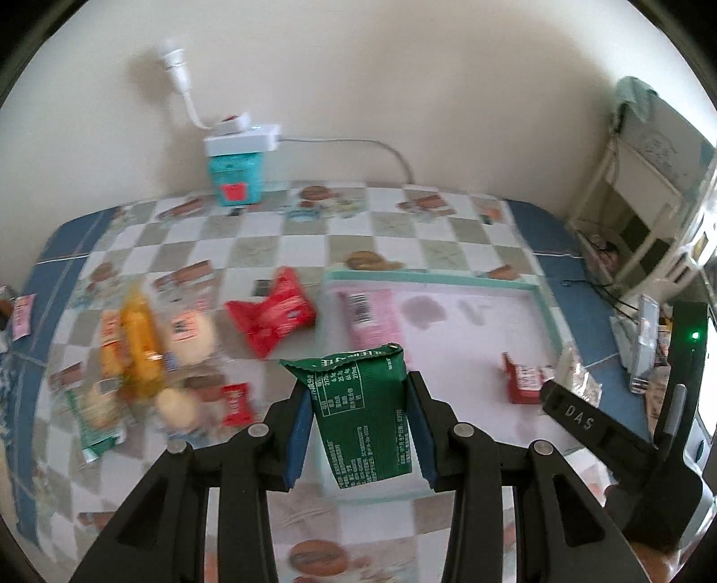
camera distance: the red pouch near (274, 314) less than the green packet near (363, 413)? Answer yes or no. No
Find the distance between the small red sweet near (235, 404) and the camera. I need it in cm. Its depth is about 22.5 centimetres.
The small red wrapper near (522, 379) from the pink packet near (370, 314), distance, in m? approx 0.180 metres
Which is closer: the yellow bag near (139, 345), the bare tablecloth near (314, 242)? That's the yellow bag.
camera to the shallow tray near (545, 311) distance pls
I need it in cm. The camera is 31.5 centimetres from the shallow tray near (545, 311).
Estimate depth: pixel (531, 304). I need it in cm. Pixel (531, 304) sits about 34.0 centimetres away.
